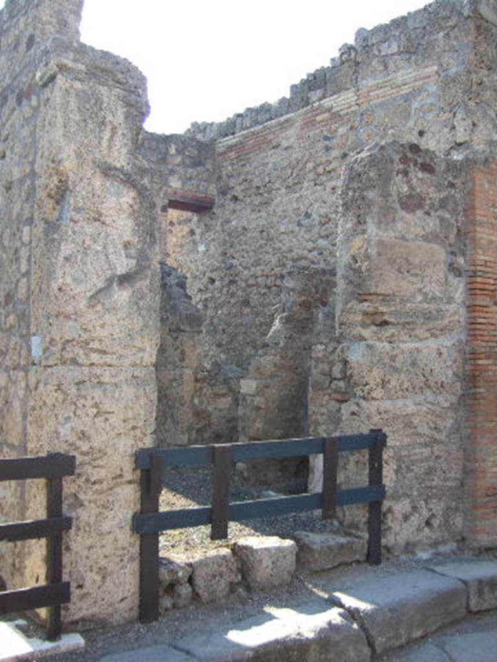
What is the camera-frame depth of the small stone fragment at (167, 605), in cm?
372.9
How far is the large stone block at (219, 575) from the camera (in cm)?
390.4
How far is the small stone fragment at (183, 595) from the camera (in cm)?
376.4
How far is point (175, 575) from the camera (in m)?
3.768
